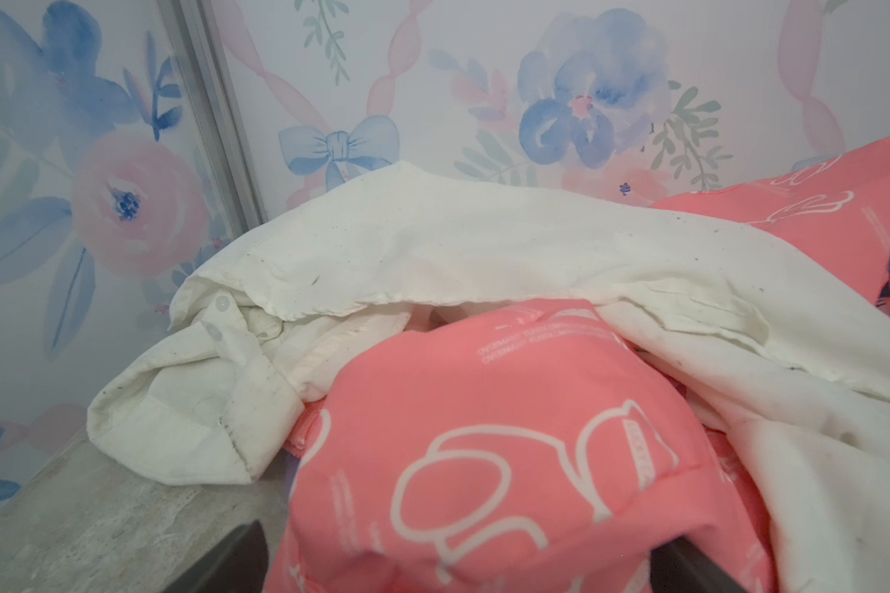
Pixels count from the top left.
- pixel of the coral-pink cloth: (485, 444)
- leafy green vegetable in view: no
